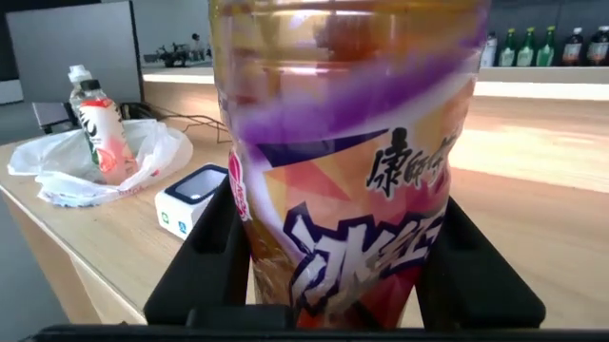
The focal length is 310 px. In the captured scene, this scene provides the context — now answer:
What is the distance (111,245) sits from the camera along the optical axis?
44.1cm

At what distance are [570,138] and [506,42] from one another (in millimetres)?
1381

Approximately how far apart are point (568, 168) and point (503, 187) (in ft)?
0.283

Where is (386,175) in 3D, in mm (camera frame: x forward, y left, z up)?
(66, -18, -1)

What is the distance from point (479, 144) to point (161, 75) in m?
0.807

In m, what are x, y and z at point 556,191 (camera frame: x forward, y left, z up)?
(0.441, -0.364, -0.030)

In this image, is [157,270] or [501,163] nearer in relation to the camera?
[157,270]

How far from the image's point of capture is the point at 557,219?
1.274 ft

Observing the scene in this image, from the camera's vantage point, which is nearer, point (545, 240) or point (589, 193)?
point (545, 240)

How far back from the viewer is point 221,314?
61 mm

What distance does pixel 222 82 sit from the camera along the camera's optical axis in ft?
0.228

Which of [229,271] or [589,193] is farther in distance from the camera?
[589,193]

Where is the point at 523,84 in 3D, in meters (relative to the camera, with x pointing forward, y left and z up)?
(0.370, -0.266, 0.104)

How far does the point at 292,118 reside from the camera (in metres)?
0.061

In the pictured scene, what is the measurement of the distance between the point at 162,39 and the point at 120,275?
3941 millimetres

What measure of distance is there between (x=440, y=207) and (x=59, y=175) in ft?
2.313

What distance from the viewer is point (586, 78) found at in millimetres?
361

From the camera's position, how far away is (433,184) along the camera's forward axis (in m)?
0.072

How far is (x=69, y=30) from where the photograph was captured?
96.7 centimetres

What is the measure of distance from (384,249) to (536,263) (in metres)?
0.356

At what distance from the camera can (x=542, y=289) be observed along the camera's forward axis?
30.3 cm

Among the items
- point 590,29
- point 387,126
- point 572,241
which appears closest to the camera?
point 387,126

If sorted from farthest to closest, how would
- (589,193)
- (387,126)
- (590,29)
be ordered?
(590,29), (589,193), (387,126)
